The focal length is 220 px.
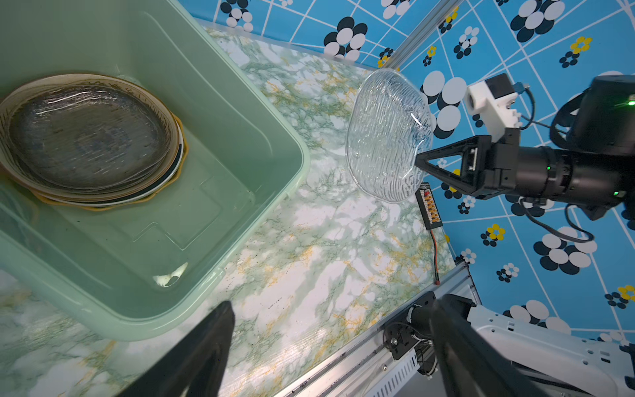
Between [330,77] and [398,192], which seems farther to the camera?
[330,77]

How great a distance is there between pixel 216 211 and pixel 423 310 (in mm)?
500

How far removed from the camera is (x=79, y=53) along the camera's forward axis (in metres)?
0.315

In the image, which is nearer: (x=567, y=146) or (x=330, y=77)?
(x=567, y=146)

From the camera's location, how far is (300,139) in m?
0.308

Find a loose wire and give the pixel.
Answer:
(435, 252)

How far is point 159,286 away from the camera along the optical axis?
1.073ft

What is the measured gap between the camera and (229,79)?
293mm

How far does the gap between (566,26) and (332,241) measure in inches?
28.17

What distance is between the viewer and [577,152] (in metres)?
0.237

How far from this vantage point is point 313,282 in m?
0.456

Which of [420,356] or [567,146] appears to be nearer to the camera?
[567,146]

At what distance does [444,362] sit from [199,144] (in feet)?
1.503

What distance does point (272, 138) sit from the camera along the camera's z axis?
0.319m

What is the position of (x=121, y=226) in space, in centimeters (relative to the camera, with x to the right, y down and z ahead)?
(-30.4, 5.5, 32.6)

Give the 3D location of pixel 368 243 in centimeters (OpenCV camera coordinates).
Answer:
(10.4, 13.7, 56.9)

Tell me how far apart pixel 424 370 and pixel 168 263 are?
58.2 cm

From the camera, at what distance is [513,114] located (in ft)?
0.890
